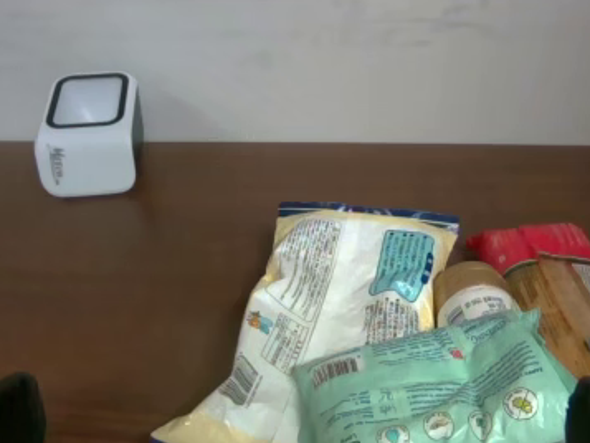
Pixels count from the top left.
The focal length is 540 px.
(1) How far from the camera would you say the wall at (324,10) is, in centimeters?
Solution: The depth is 55.8 cm.
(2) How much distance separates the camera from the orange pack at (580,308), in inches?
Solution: Estimated at 12.2 in.
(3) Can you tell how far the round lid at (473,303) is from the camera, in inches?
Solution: I'd estimate 11.9 in.
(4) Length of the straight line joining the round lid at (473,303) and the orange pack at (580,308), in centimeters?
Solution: They're about 6.6 cm apart.
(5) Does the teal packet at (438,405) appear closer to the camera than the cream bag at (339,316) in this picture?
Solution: Yes
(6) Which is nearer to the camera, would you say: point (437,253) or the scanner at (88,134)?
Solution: Point (437,253), I think.
